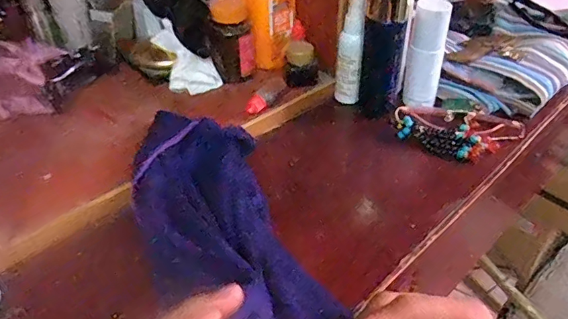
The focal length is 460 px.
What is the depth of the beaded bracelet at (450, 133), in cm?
48.1
